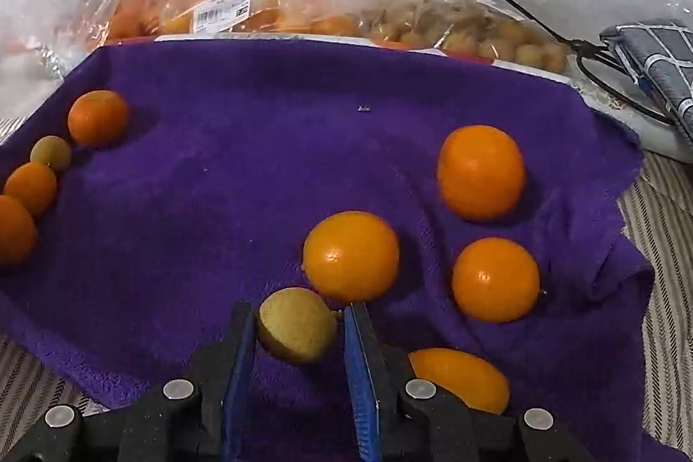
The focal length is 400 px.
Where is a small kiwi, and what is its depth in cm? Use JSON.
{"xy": [49, 152], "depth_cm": 20.6}
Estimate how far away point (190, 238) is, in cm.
17.7
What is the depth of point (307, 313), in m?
0.11
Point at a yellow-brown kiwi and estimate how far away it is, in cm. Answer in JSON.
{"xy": [297, 323], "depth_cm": 11.1}
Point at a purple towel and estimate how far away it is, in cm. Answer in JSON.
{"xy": [239, 163], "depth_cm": 20.5}
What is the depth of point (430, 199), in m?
0.17
